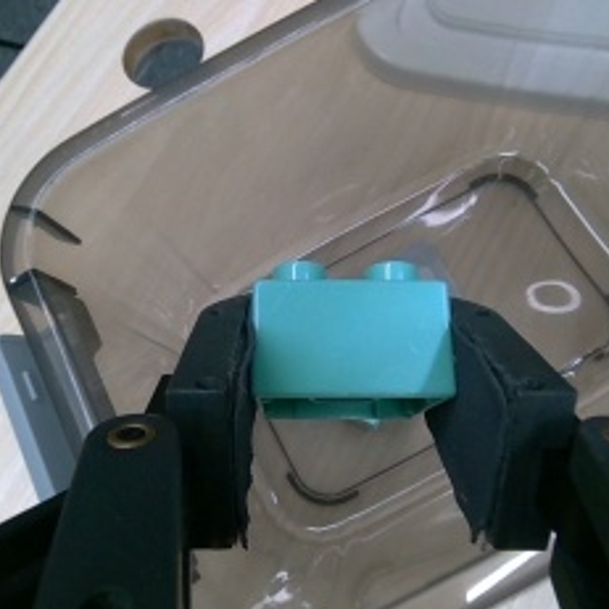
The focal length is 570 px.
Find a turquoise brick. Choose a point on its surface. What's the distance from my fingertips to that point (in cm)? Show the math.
Where the fingertips would meet: pixel (343, 354), depth ≈ 11.4 cm
Turquoise brick: pixel (351, 354), depth ≈ 9.6 cm
Ahead = object depth − fingertip depth = 9.6 − 11.4 = -1.8 cm
Right of the fingertips ≈ 0.0 cm
Down from the fingertips ≈ -0.1 cm
Total distance = √(ahead² + right² + down²) = √((-1.8)² + 0.0² + (-0.1)²) = 1.8 cm
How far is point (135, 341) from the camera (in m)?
0.213
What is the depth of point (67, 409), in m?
0.156
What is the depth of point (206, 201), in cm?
23.2
